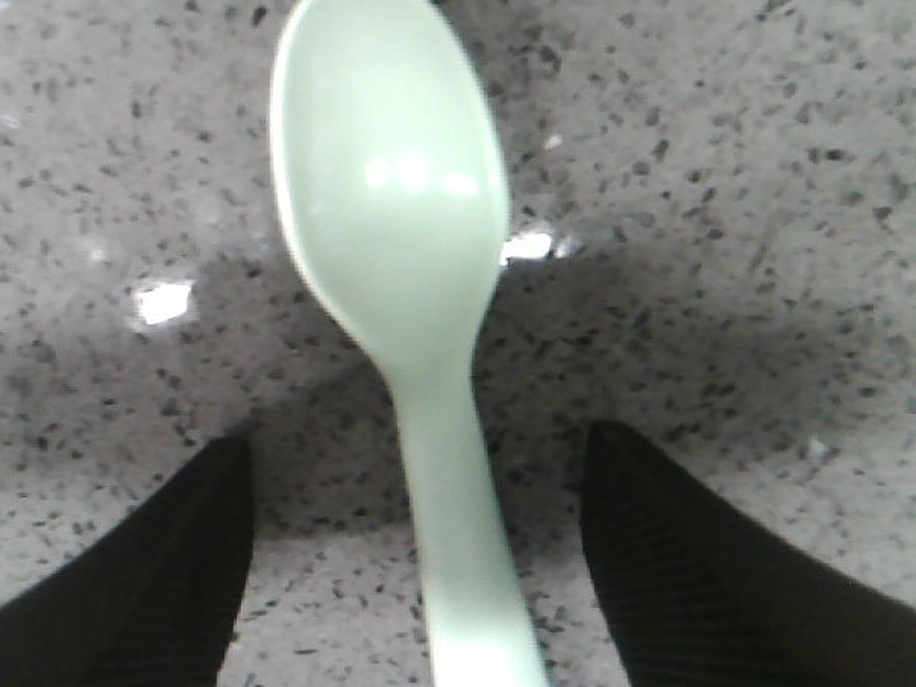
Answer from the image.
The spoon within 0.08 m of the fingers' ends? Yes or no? yes
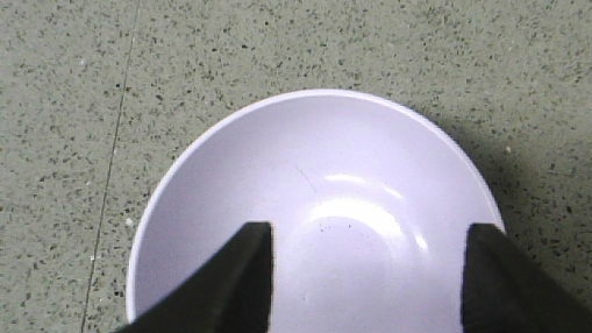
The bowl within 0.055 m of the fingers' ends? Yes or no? no
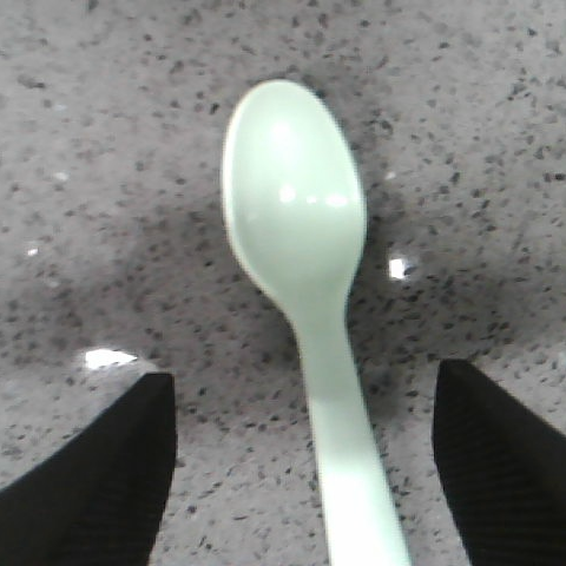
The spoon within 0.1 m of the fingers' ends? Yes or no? yes
